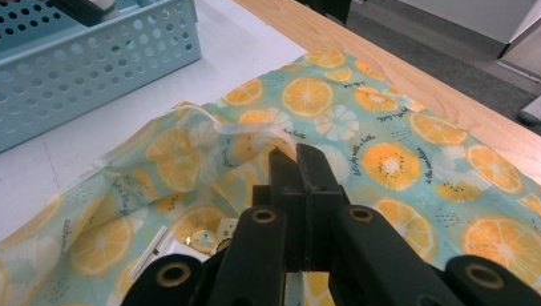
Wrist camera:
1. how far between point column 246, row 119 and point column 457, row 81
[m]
1.299
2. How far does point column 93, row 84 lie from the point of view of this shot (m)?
0.288
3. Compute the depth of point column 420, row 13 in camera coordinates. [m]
1.486
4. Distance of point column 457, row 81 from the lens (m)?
1.246
